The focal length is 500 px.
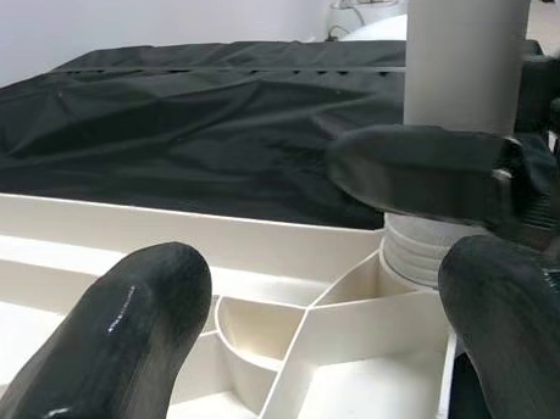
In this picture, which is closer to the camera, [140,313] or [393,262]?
[140,313]

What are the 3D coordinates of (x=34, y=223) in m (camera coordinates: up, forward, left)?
(-0.007, 0.259, 0.128)

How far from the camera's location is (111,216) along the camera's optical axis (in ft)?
0.791

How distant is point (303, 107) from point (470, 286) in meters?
0.306

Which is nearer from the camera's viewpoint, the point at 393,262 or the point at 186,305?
the point at 186,305

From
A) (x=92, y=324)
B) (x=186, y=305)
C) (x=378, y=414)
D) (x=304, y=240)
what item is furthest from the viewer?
(x=304, y=240)

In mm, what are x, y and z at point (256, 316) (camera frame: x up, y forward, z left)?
(-41, 186, 9)

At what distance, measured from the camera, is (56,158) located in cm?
33.7

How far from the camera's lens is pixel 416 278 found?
182 mm

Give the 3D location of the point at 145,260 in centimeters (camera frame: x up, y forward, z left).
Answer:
(-0.9, 8.7, 2.4)

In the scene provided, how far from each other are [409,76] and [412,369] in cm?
10.3

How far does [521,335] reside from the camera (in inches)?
2.72

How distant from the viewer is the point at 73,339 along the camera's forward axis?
63mm

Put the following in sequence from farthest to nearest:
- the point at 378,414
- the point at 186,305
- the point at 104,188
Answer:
the point at 104,188 > the point at 378,414 > the point at 186,305

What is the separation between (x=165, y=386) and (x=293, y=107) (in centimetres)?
32.2

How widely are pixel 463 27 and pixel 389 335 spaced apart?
0.105m

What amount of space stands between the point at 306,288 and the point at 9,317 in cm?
13.4

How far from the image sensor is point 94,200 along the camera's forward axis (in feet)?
0.930

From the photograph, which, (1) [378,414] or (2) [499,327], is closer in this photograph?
(2) [499,327]

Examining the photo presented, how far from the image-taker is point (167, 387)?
77 millimetres

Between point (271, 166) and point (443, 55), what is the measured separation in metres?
0.153

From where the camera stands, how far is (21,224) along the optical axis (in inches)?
10.31

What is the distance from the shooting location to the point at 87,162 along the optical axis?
0.326 metres
